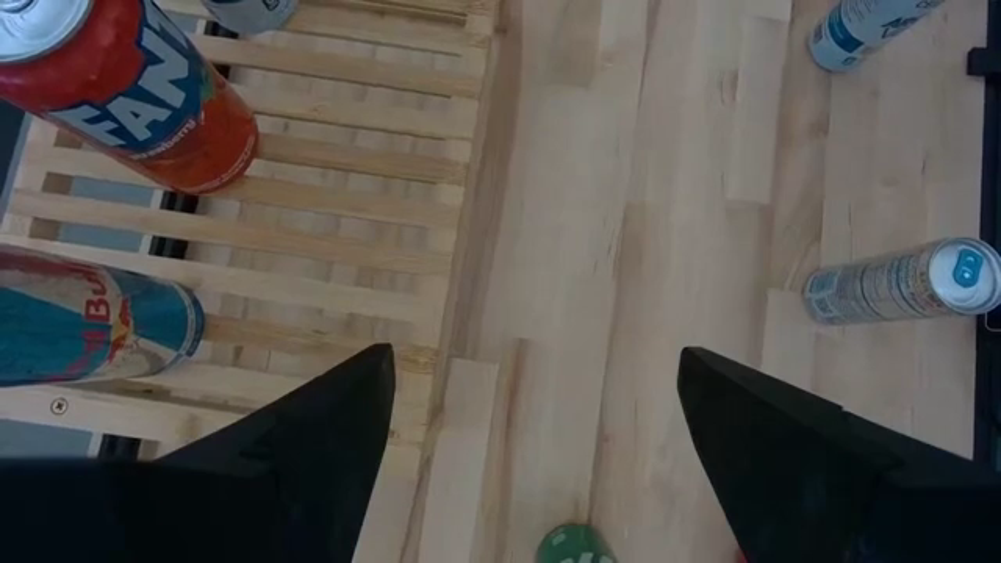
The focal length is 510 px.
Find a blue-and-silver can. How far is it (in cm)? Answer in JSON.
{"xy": [936, 280], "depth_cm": 32.8}
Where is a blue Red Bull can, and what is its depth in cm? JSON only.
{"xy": [99, 322], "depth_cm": 19.7}
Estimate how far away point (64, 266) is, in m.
0.190
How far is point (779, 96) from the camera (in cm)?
48.3
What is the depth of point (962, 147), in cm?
48.3
